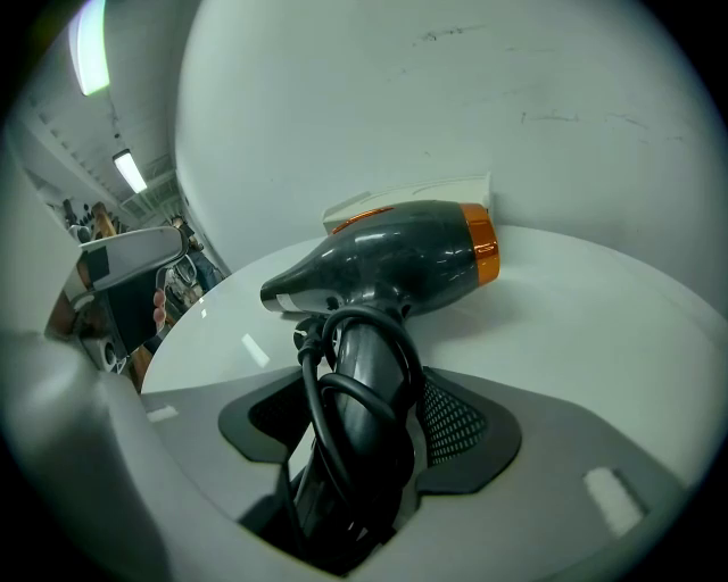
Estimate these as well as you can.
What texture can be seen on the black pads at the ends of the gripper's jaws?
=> A mesh-like grid
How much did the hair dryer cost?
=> The photo doesn't show what the hair dryer cost, so I can't tell.
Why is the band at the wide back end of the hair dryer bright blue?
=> The band at the back end of the hair dryer is orange, not blue.
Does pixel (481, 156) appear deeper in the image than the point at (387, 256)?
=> Yes.
